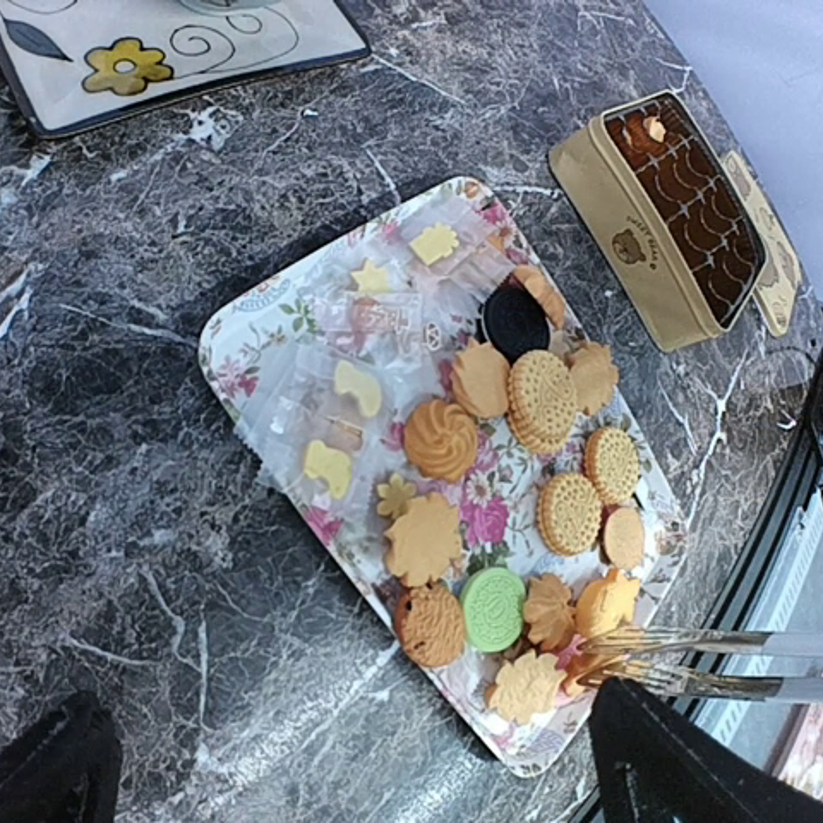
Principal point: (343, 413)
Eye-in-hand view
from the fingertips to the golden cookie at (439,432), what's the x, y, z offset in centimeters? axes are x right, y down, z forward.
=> [4.3, -4.5, 18.7]
